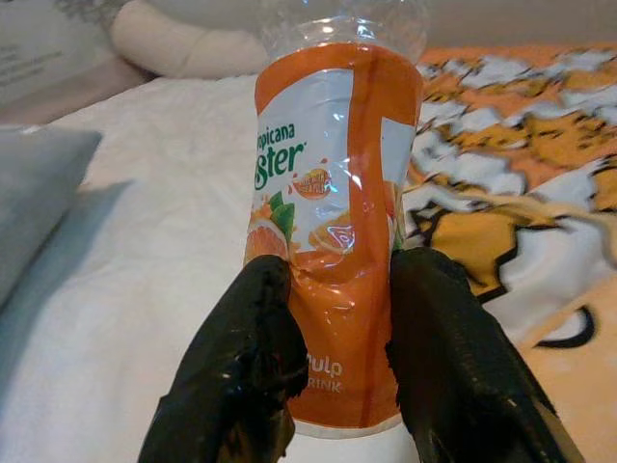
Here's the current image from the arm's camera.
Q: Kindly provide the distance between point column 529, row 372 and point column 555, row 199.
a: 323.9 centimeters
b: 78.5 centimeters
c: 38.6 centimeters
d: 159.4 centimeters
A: c
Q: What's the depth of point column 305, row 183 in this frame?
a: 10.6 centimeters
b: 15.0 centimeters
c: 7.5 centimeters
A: a
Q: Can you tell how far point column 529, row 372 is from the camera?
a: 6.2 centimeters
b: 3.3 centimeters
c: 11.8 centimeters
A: a
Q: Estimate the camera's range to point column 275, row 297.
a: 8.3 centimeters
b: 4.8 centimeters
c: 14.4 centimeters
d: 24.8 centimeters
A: a
